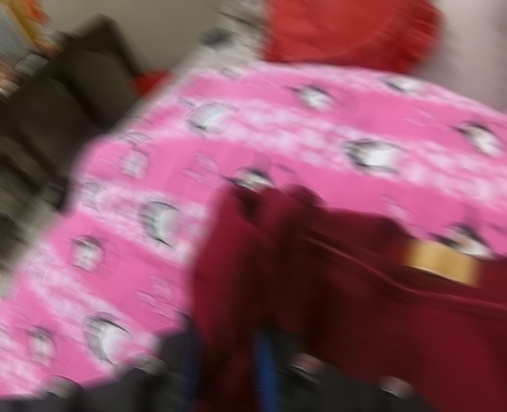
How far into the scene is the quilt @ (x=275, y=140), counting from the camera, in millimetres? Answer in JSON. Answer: {"answer_mm": 283}
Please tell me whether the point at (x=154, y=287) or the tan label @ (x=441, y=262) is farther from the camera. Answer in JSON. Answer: {"answer": "point at (x=154, y=287)"}
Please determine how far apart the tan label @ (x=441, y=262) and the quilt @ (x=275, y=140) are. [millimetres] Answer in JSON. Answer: {"answer_mm": 186}
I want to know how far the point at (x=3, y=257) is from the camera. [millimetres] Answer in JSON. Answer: {"answer_mm": 1418}
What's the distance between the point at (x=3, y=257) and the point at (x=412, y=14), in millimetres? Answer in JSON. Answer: {"answer_mm": 2291}
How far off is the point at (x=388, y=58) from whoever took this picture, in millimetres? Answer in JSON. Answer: {"answer_mm": 447}
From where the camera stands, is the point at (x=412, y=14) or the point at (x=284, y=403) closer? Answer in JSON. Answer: {"answer": "point at (x=284, y=403)"}
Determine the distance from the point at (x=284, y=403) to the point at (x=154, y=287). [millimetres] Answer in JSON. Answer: {"answer_mm": 240}
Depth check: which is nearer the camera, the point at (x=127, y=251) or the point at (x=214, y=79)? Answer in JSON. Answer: {"answer": "point at (x=127, y=251)"}
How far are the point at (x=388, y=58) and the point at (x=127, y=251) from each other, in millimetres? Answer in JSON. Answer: {"answer_mm": 521}
